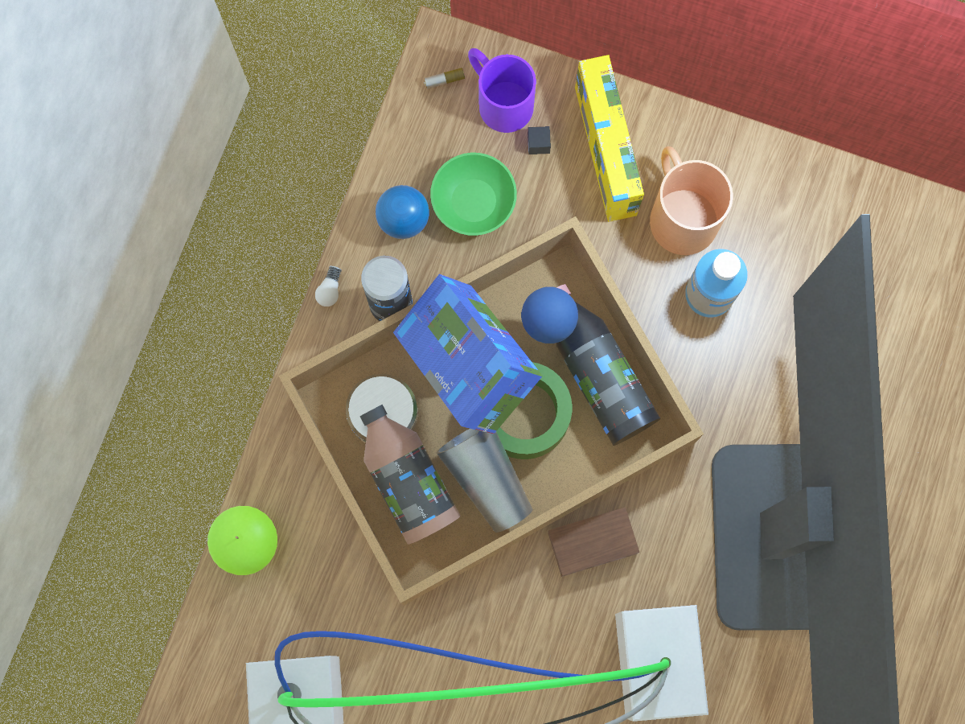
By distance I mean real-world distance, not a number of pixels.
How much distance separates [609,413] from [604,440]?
62mm

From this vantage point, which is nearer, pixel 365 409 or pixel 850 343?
pixel 850 343

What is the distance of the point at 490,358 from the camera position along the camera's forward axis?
169.6 cm

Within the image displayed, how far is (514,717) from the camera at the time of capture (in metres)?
1.80

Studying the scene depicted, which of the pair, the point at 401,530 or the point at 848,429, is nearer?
the point at 848,429

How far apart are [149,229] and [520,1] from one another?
2.168ft

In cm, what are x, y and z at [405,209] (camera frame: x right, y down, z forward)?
(-9.2, -18.3, 184.9)

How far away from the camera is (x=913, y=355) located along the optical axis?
74.02 inches

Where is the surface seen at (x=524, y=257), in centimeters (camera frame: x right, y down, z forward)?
(5.1, -12.6, 184.7)

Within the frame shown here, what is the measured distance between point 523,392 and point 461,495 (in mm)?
191

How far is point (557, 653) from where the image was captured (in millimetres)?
1811

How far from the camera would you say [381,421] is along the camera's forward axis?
5.843ft

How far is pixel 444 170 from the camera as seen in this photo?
189.7cm

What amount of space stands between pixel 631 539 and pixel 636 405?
0.516 feet

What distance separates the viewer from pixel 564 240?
73.97 inches

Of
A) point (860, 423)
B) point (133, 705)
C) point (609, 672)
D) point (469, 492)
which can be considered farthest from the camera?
point (133, 705)

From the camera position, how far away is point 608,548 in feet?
5.93
